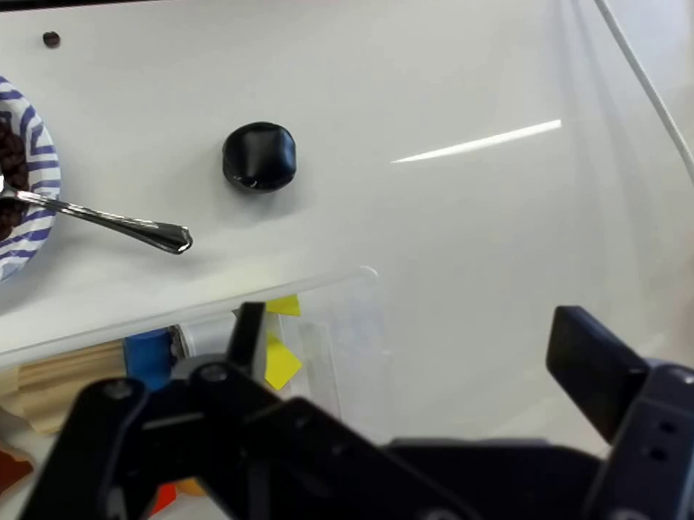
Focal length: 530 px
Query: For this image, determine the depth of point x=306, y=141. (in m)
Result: About 0.453 m.
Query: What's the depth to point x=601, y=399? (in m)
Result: Somewhere near 0.139 m.
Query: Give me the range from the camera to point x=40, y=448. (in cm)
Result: It's roughly 34.5 cm from the lens.
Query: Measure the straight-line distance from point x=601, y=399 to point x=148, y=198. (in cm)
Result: roughly 33.2 cm
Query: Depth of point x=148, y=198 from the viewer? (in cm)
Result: I'd estimate 38.3 cm.
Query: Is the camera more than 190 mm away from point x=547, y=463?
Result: No.
